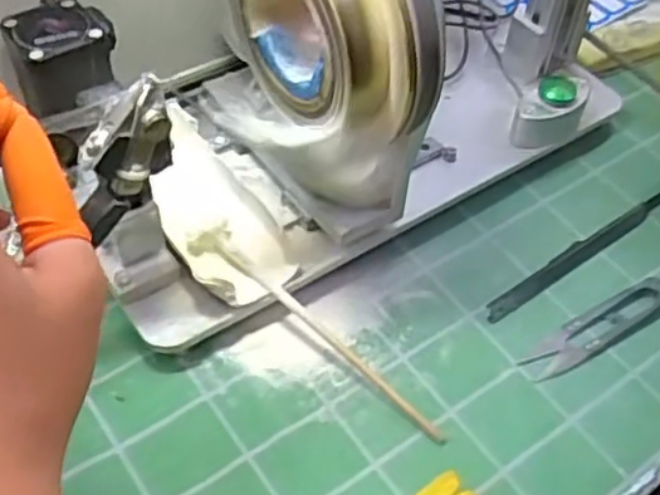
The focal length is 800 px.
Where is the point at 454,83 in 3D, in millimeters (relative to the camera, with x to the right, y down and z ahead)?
(81, -107, 520)

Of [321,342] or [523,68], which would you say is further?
[523,68]

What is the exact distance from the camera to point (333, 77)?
1.083 feet

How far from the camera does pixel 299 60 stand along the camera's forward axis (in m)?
0.369

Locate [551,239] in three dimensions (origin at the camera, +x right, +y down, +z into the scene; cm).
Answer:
(13.0, -0.5, 46.5)

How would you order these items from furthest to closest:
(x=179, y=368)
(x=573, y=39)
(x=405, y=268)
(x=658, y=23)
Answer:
(x=658, y=23), (x=573, y=39), (x=405, y=268), (x=179, y=368)

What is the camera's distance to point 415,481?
14.79 inches

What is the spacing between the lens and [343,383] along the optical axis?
405 millimetres

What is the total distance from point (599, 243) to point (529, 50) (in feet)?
0.447

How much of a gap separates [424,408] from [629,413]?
0.106m

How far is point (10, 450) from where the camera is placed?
25.0 centimetres

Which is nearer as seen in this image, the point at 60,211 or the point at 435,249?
the point at 60,211

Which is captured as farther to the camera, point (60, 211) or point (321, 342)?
point (321, 342)

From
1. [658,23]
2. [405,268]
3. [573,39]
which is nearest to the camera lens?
[405,268]

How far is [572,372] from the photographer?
41.4cm

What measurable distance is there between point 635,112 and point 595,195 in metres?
0.089

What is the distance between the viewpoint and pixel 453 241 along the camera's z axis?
46.5cm

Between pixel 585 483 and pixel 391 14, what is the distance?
0.235 metres

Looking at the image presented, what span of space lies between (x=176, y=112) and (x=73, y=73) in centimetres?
6.5

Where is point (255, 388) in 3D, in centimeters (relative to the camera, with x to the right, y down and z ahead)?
(-3.7, 7.0, 39.9)

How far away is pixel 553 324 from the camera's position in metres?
0.431

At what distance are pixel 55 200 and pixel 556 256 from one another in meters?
0.282

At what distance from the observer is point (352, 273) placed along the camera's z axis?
0.445 m
